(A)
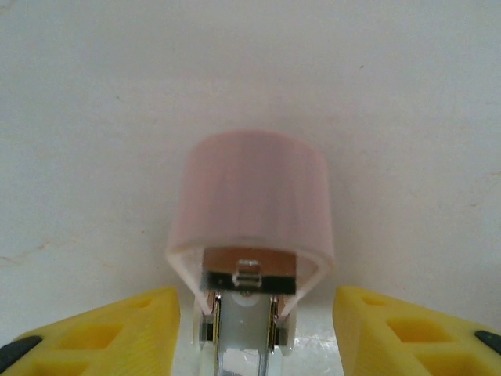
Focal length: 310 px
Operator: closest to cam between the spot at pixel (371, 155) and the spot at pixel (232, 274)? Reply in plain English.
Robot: The spot at pixel (232, 274), by the look of it.
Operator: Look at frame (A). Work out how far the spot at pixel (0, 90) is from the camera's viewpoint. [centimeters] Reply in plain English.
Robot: Its depth is about 9.7 cm.
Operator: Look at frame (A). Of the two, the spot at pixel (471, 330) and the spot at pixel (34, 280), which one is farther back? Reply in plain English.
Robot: The spot at pixel (34, 280) is deeper.
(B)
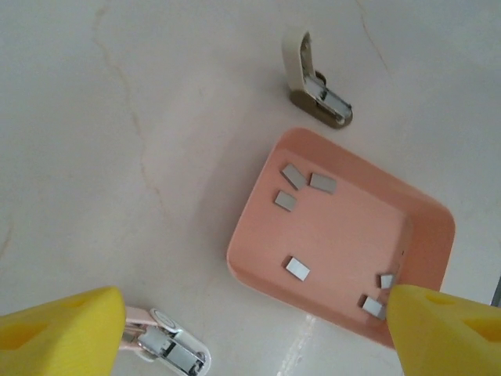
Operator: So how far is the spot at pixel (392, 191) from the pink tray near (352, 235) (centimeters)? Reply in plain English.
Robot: Approximately 5.4 cm.
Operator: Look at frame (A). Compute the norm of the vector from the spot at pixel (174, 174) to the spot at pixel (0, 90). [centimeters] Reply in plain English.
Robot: That's roughly 6.1 cm.
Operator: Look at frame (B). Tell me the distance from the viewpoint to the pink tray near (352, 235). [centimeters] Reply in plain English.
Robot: Somewhere near 29.0 cm.
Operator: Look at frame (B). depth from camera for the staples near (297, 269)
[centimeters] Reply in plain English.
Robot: That's 26.9 cm.
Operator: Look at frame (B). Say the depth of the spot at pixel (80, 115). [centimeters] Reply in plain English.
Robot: Approximately 24.8 cm.
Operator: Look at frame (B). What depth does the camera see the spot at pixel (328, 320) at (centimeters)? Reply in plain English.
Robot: Roughly 25.8 cm from the viewpoint.
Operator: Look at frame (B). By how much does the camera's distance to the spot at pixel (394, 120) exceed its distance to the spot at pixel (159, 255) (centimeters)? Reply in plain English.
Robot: Just about 7.0 cm.
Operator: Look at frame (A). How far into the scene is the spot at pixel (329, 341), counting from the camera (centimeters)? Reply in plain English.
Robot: It's 10.6 cm away.
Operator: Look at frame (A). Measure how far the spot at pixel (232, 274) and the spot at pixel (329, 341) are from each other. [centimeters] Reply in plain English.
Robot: Just about 5.4 cm.
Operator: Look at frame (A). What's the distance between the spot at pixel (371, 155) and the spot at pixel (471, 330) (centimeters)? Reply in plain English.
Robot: I get 5.3 cm.
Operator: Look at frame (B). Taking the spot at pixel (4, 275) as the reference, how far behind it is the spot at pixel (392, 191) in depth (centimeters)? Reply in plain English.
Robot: Around 5.8 cm deeper.
